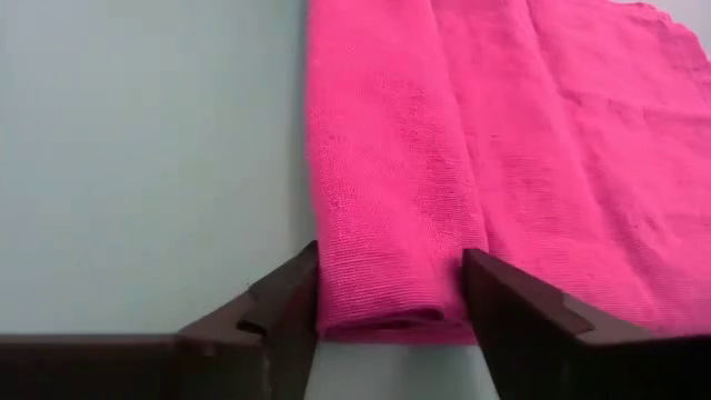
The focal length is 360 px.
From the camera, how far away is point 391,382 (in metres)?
0.110

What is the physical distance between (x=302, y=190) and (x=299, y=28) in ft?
0.237

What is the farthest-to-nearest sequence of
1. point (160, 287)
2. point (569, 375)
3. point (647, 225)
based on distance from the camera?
point (647, 225), point (160, 287), point (569, 375)

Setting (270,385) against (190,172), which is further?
(190,172)

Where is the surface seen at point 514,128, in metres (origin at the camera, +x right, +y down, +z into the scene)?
(0.066, -0.032, 0.154)

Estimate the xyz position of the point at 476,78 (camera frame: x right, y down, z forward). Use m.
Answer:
(0.052, -0.056, 0.162)

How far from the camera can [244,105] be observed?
12.7 cm

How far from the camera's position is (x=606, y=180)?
15.5 centimetres

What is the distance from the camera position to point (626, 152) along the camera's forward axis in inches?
6.51

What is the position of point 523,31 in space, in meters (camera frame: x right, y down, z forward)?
(0.080, -0.083, 0.174)

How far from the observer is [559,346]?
0.205ft

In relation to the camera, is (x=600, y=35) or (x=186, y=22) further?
(x=600, y=35)

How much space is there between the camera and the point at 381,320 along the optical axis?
9.6 centimetres

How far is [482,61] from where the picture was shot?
6.57 inches

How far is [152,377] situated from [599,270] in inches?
5.84

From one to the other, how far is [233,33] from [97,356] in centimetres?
13.1

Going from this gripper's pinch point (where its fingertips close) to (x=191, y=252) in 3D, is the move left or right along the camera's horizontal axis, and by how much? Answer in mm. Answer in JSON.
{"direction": "left", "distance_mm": 60}

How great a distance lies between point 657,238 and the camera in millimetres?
146

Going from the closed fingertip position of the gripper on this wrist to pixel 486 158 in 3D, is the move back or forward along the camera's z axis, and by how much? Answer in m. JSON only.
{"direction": "forward", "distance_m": 0.037}

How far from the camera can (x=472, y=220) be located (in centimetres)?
11.5

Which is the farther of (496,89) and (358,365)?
(496,89)

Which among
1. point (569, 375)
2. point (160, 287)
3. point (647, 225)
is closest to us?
point (569, 375)

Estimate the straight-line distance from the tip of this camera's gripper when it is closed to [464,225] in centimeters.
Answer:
2.6

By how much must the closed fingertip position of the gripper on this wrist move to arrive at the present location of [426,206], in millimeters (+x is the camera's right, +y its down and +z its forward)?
(10, -17, 5)

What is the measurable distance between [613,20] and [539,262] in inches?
6.41

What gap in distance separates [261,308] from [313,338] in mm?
32
